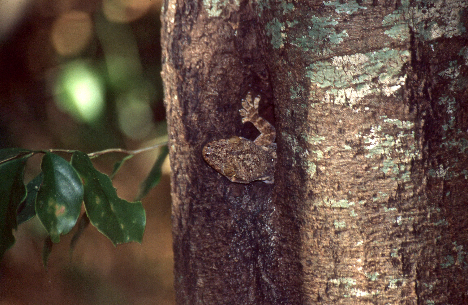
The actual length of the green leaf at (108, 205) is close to 2.0 inches.
